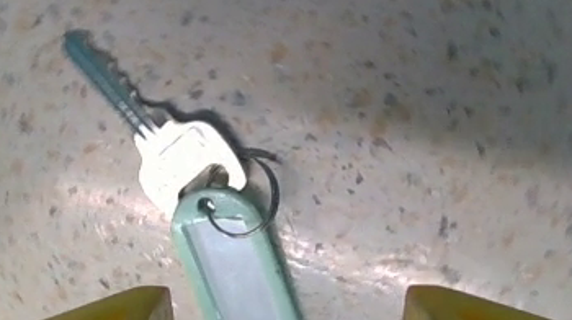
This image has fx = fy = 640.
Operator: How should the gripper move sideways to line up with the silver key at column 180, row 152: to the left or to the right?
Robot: left
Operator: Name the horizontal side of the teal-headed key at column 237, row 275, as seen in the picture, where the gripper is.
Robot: right
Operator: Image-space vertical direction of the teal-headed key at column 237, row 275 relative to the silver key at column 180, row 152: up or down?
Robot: down
